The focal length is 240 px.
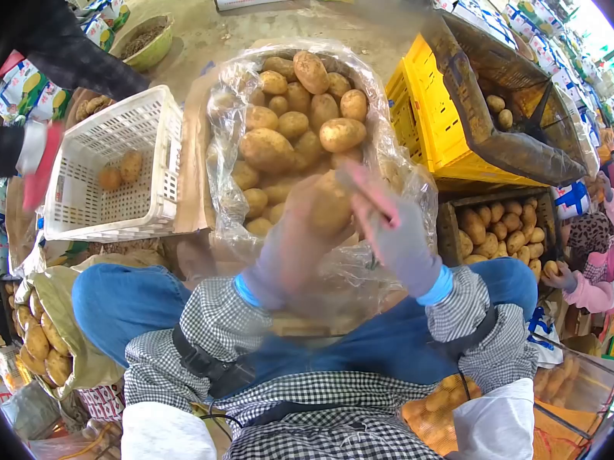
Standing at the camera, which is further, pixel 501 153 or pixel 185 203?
pixel 185 203

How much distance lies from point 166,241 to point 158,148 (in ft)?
1.231

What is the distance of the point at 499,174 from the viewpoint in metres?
0.495

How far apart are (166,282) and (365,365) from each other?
37.9 centimetres

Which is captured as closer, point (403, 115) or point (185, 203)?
point (185, 203)

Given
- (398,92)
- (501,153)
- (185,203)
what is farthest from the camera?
(398,92)

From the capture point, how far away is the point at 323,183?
275 mm

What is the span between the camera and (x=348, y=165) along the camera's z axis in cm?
25.8

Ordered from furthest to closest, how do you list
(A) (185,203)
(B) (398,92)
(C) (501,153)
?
1. (B) (398,92)
2. (A) (185,203)
3. (C) (501,153)

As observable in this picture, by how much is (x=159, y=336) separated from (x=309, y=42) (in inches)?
25.28

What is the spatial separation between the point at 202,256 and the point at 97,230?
1.015ft

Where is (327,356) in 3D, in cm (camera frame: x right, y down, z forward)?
(3.9, 25.0, 41.6)

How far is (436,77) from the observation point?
445 millimetres

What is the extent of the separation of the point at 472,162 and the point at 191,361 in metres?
0.682

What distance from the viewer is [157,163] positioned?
1.369 feet

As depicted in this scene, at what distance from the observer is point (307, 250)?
26.1 centimetres

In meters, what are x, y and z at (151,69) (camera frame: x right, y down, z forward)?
(-0.758, -0.775, 0.753)

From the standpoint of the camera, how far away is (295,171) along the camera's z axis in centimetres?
54.9

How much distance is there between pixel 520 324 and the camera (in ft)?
0.634

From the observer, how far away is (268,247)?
9.53 inches

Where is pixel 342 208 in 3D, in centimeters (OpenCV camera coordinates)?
(4.1, -2.5, 27.5)

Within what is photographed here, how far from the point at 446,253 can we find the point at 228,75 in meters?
0.660
